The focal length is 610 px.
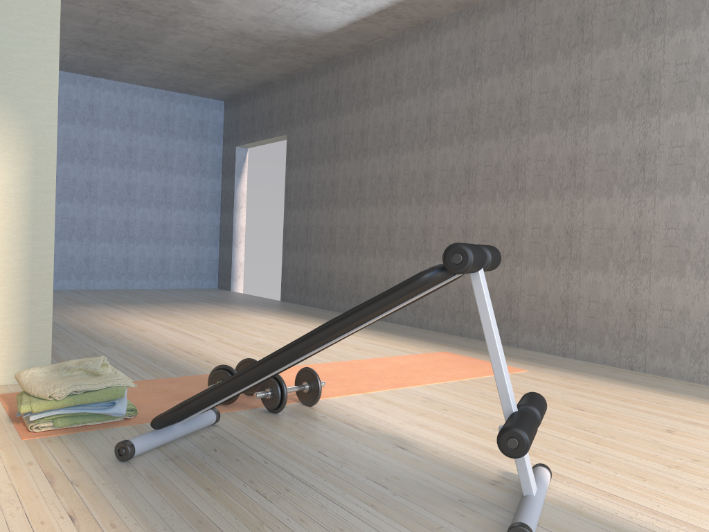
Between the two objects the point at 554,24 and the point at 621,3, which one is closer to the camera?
the point at 621,3

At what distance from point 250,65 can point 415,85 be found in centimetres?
239

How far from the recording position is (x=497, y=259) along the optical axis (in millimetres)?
1880

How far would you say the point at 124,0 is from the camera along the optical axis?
17.5 feet

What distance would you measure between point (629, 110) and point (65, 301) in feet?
18.5

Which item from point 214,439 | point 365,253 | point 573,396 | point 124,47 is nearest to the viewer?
point 214,439

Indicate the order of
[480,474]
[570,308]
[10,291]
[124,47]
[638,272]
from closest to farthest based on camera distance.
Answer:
[480,474] → [10,291] → [638,272] → [570,308] → [124,47]

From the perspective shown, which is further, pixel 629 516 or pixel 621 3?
pixel 621 3

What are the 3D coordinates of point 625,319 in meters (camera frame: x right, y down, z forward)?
(1.76, 0.35, 4.00)

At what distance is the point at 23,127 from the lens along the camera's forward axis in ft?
9.50

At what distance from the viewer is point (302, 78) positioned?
23.9 ft

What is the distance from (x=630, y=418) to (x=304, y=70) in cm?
568

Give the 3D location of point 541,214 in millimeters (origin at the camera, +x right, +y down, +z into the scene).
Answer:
(1383, -381, 4533)

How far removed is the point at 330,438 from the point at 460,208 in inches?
128

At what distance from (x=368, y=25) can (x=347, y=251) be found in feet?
7.32

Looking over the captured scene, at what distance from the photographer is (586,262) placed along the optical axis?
13.9 feet

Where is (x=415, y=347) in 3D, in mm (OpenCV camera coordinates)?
(450, 598, 4512)

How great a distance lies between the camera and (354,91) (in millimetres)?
6445

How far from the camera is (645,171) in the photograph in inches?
154

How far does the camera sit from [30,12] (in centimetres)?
289

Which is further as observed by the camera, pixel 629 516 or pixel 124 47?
pixel 124 47

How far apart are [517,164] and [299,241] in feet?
10.6

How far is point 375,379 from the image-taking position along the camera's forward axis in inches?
132
